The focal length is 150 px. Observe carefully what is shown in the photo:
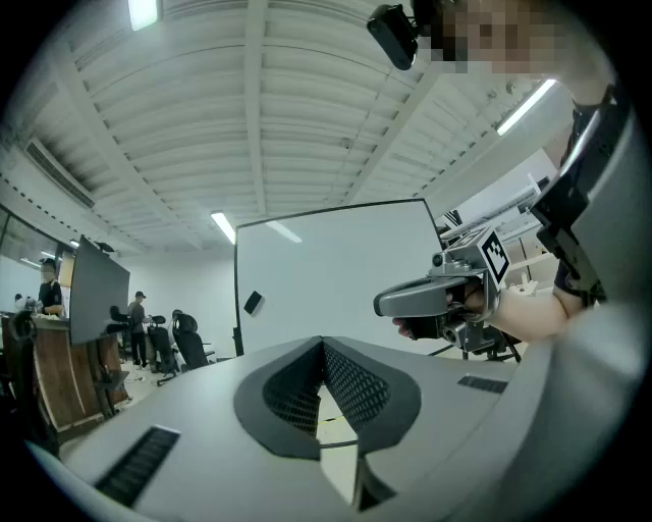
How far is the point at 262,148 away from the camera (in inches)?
59.03

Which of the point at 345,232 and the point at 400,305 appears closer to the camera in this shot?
the point at 400,305

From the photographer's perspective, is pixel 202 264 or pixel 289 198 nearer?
pixel 289 198

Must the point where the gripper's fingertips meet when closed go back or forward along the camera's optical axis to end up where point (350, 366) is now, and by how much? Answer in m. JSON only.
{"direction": "back", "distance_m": 0.039}

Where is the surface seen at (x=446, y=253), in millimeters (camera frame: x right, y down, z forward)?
(184, -7, 195)

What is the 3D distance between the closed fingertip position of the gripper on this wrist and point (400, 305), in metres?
0.085

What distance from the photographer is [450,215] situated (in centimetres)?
456.6

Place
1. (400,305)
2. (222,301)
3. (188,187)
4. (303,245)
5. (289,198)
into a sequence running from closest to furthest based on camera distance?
1. (400,305)
2. (303,245)
3. (188,187)
4. (289,198)
5. (222,301)

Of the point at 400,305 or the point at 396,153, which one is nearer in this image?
the point at 400,305

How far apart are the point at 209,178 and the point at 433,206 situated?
15.362ft

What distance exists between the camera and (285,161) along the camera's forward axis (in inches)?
69.95

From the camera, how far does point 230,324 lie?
3023 millimetres

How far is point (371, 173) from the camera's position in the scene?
201.4 centimetres

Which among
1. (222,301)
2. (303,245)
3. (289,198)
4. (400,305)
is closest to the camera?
(400,305)

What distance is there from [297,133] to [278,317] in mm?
1811

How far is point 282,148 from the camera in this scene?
156.8 centimetres

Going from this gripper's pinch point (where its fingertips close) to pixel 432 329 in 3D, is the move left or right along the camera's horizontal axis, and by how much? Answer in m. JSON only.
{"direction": "right", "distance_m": 0.148}

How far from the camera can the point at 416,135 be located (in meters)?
1.520

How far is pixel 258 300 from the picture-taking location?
0.698 metres

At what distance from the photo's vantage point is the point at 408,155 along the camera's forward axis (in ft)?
6.150

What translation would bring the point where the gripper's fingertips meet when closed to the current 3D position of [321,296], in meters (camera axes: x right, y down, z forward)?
(-0.020, 0.131, 0.620)

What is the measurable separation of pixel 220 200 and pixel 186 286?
7.990 ft

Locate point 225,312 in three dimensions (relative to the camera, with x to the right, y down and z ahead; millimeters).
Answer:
(-2246, 1246, 3072)

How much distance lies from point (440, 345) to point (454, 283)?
0.841 m

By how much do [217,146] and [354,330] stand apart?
217.8cm

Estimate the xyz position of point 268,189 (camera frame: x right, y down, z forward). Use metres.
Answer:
(-0.864, -1.080, 2.210)

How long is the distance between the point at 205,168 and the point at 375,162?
225.6 centimetres
